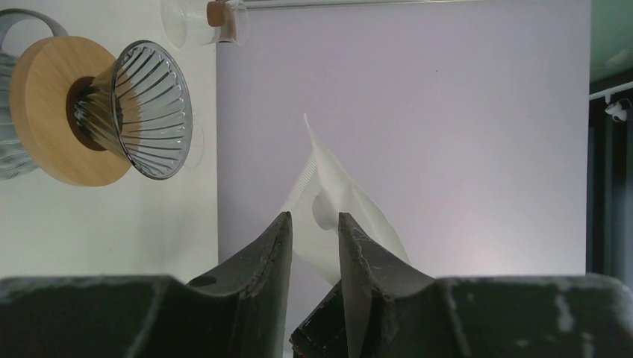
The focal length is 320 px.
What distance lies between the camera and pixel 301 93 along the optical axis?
0.840 m

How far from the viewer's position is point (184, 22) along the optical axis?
623 mm

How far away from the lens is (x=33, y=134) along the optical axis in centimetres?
21.2

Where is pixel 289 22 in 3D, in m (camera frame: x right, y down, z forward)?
(-0.076, -0.414, 0.836)

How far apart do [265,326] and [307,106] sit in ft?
2.628

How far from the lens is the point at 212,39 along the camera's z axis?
23.26 inches

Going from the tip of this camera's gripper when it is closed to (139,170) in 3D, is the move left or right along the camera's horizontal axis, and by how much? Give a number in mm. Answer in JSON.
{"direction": "left", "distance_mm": 132}

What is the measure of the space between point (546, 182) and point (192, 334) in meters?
0.965

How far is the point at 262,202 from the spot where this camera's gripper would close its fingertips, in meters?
0.724

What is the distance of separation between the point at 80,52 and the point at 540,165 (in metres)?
0.931

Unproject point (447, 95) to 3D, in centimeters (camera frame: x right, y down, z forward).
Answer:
(32.9, -21.6, 81.3)

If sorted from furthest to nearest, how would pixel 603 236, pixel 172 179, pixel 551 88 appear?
pixel 603 236 → pixel 551 88 → pixel 172 179

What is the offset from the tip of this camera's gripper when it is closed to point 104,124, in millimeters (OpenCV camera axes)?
(-149, -57, 74)

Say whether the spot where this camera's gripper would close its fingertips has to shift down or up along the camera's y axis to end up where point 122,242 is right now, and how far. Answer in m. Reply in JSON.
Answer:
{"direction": "down", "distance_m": 0.071}

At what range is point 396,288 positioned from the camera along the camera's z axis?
40mm

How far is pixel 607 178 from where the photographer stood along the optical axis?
185.7 cm

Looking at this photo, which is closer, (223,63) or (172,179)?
(172,179)

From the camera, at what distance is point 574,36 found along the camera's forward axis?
78.4 cm

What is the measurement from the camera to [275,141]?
84.9cm

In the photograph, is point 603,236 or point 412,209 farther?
point 603,236

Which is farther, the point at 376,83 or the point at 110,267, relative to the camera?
the point at 376,83

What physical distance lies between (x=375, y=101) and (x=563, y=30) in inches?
19.30

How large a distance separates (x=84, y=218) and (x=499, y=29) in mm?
946

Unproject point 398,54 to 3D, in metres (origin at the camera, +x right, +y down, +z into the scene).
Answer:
(0.207, -0.323, 0.818)

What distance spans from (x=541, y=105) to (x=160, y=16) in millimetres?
874

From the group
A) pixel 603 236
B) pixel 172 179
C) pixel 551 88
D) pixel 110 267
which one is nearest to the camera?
pixel 110 267

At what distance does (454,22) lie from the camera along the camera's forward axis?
31.66 inches
